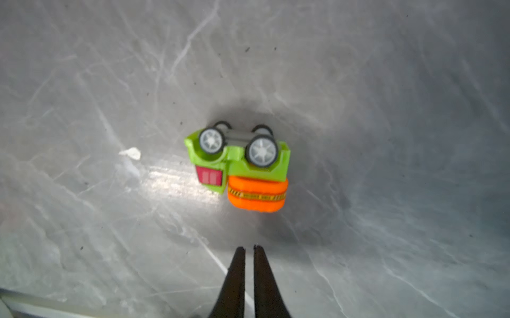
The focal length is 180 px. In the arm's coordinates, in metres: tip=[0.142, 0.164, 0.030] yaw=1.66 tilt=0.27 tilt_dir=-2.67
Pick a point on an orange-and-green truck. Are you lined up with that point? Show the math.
Orange-and-green truck: at (239, 160)
Going straight down, the gripper lands at: (250, 230)
Gap right in the image ~ -0.003 m
Gap up in the image ~ 0.049 m
Image right, in the arm's axes = (cos(yaw), sin(yaw)) = (cos(1.66), sin(1.66)) = (-0.089, 0.996)
Image up, in the arm's axes = (-sin(yaw), cos(yaw)) = (-0.996, -0.089)
Move = gap right * image right + gap up * image up = -0.003 * (-0.089, 0.996) + 0.049 * (-0.996, -0.089) = (-0.049, -0.007) m
New position = tip + move = (0.142, 0.164) + (-0.049, -0.007) = (0.093, 0.157) m
Length of the move = sqrt((-0.049)**2 + (-0.007)**2) = 0.049 m
Lined up (within 0.02 m)? 0.049 >= 0.02, so no
